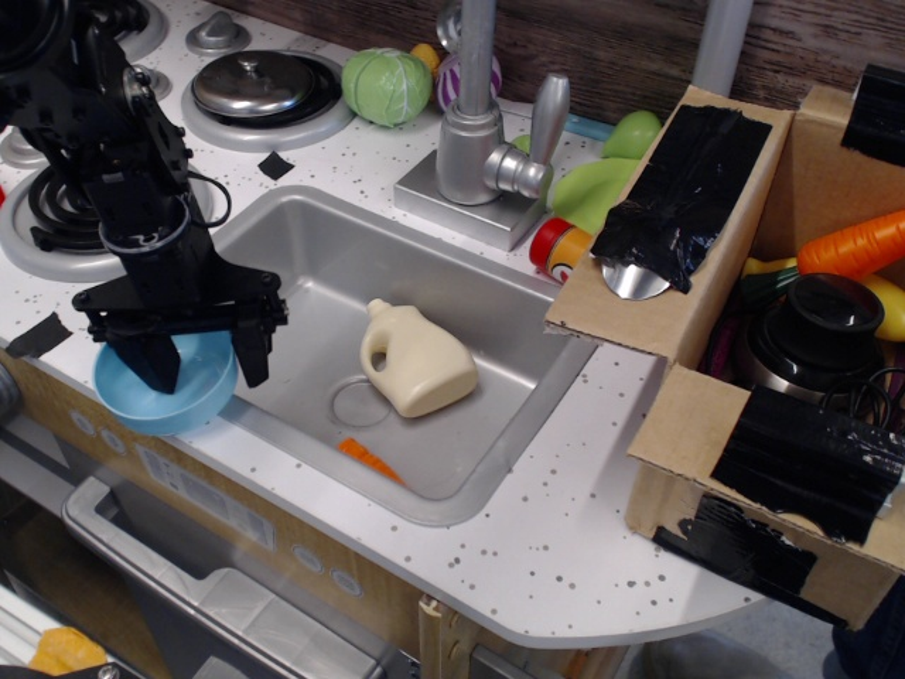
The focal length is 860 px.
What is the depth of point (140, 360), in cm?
44.0
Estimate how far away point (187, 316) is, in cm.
43.7
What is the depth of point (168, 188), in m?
0.380
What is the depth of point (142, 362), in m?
0.442
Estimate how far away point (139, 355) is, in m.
0.438
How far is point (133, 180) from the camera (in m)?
0.360
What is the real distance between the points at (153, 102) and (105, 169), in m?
0.035
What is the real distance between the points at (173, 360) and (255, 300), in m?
0.081
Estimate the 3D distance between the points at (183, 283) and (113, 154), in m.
0.067
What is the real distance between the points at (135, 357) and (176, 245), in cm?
8.0
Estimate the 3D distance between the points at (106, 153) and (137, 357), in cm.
11.4
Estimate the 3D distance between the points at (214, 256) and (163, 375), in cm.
7.4
